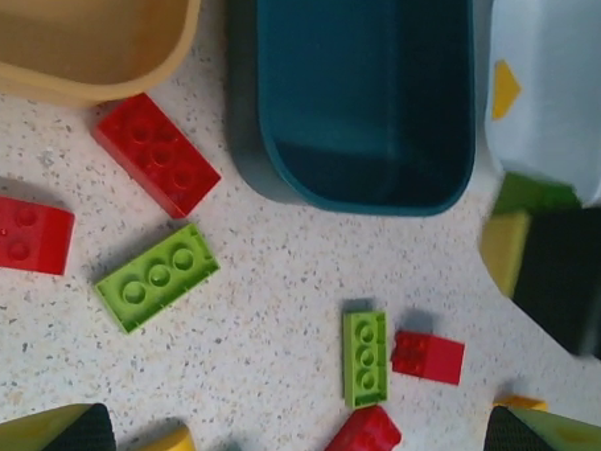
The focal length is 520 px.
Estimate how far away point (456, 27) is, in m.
0.347
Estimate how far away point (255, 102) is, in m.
0.254
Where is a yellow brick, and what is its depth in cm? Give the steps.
Position in the image: (506, 83)
Opposite edges: (506, 115), (508, 64)
Span in pixels = √((508 - 506)² + (115 - 64)²) = 51 px
Physical span ≈ 4.2 cm
Depth = focal length · physical span / span in pixels = 520 · 4.2 / 51 = 42.8 cm
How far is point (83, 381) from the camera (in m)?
0.265
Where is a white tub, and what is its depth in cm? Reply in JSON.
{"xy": [556, 7], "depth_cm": 48.2}
